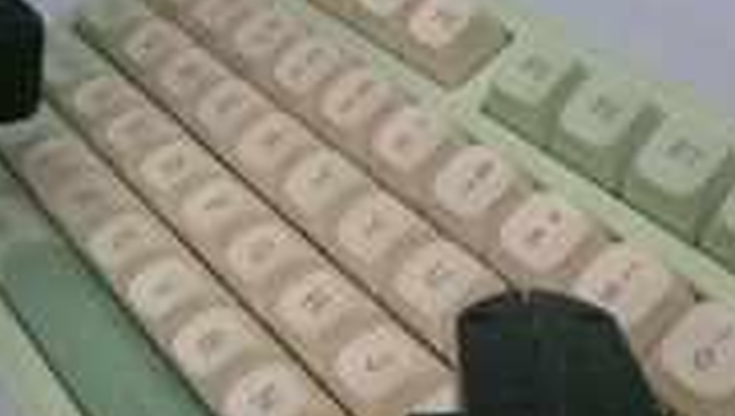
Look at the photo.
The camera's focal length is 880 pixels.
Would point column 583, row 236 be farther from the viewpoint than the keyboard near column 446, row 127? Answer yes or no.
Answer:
No
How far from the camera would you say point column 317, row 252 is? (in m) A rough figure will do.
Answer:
0.18 meters
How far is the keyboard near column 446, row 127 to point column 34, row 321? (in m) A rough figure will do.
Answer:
0.10 meters
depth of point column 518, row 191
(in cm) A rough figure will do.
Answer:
17 centimeters
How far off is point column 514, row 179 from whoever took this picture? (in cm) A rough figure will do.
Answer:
17 centimeters
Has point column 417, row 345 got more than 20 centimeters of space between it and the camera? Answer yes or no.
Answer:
No
